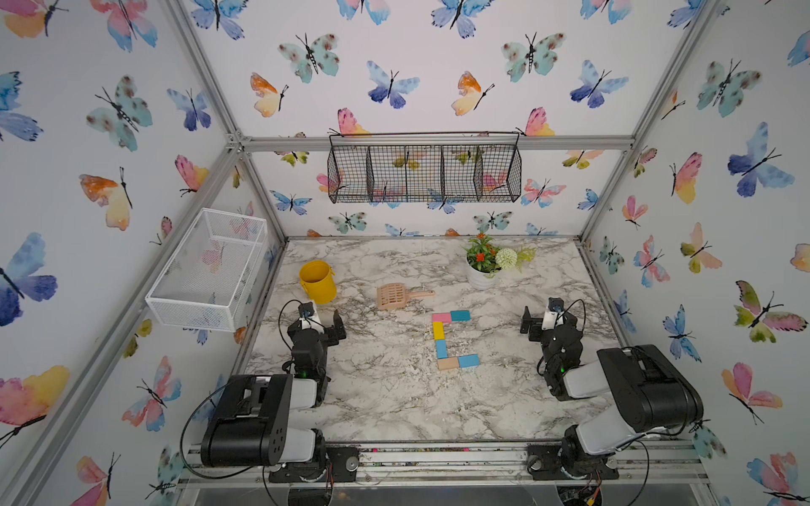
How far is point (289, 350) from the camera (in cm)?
67.7
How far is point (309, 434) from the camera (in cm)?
64.9
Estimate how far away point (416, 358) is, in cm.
92.7
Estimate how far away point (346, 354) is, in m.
0.937
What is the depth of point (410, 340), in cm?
96.3
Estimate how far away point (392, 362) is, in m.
0.918
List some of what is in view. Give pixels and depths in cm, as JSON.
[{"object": "yellow building block", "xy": [438, 332], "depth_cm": 97.2}, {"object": "pink building block", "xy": [444, 318], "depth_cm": 100.6}, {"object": "teal building block", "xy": [456, 315], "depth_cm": 101.0}, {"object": "beige plastic slotted scoop", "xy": [390, 296], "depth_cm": 105.0}]
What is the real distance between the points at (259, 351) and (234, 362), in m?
0.103
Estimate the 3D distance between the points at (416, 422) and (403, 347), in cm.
21.1
